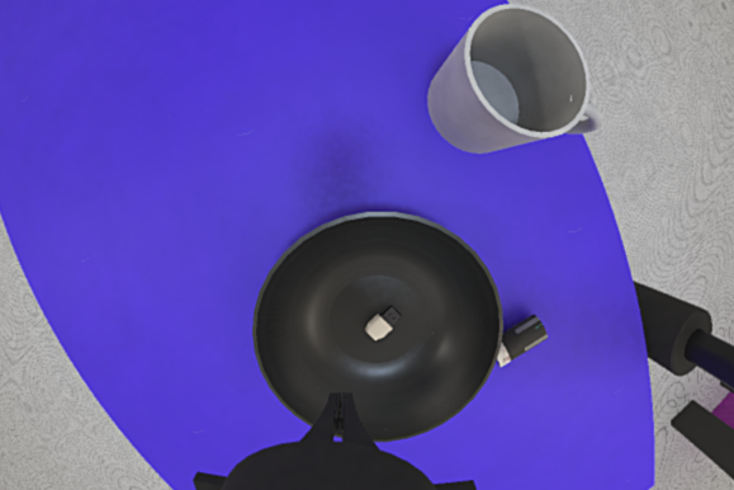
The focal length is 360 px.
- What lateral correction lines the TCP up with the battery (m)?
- To be in line with the battery, the fingertips should slide 0.15 metres to the right.
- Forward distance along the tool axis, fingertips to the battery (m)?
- In the pointing direction, the distance still to close between the jaws and the battery is 0.10 metres.
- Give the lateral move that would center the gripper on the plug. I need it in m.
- Relative to the jaws, the side-to-side position of the plug is 0.03 metres to the right.
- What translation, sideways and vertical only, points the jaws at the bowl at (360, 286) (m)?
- You point straight at the bowl after moving 0.01 metres to the right and 0.03 metres up.
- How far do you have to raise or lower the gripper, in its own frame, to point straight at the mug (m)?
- In tool coordinates, the vertical delta from the gripper's pointing axis to the mug is 0.20 metres up.
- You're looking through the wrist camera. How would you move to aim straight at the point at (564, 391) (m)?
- For the TCP to aim directly at the point at (564, 391), the required in-plane correction is 0.23 metres to the right and 0.09 metres down.
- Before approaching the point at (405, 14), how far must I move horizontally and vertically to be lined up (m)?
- To point right at the point at (405, 14), I need to shift 0.05 metres to the right and 0.26 metres up.
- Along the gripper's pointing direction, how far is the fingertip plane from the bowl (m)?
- Projected onto the approach axis, the distance from the fingertips to the bowl comes to 0.12 metres.
